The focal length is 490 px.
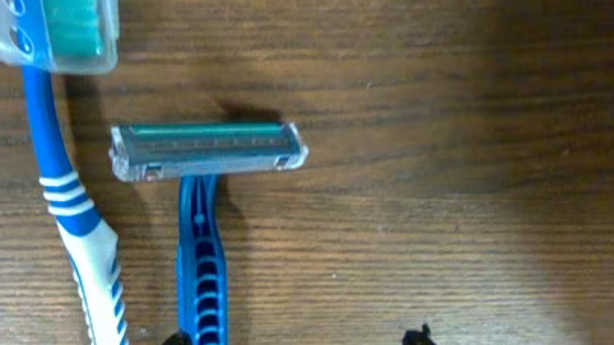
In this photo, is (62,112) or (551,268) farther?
(551,268)

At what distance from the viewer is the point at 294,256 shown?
0.423 feet

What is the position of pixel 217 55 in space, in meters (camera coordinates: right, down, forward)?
(-0.022, -0.029, 0.120)

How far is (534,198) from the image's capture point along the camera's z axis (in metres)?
0.14

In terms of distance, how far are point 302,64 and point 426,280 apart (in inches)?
2.63

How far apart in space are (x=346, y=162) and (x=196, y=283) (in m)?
0.05

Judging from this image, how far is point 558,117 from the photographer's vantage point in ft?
0.44

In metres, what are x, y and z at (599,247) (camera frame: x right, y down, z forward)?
(0.083, 0.021, 0.139)

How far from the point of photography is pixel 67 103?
0.12m

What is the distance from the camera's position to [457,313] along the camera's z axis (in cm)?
13.7

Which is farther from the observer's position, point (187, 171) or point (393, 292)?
point (393, 292)

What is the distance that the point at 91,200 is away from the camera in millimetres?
120

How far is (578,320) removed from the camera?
0.465ft

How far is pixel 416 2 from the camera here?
12.5 centimetres

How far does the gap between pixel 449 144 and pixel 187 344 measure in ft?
0.27

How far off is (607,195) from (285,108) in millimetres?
93

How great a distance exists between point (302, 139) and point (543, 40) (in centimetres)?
6.9

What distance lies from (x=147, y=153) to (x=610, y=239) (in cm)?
12.7

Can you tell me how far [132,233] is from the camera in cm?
12.3

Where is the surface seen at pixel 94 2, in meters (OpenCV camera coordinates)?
(-0.045, -0.036, 0.104)
